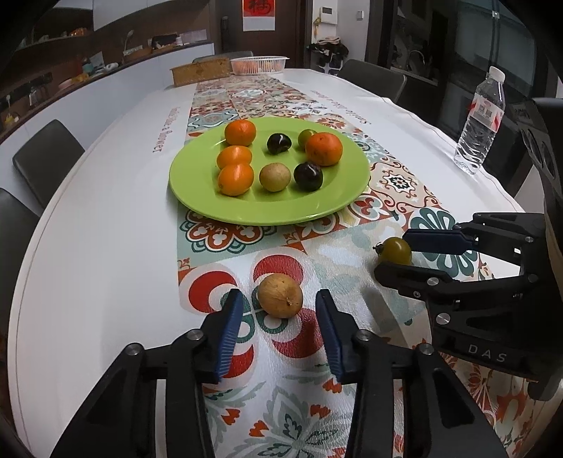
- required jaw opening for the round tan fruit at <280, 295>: 0.028 m
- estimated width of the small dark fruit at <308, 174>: 0.026 m
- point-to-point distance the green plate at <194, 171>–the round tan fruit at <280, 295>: 0.166 m
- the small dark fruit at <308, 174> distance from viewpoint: 0.188 m
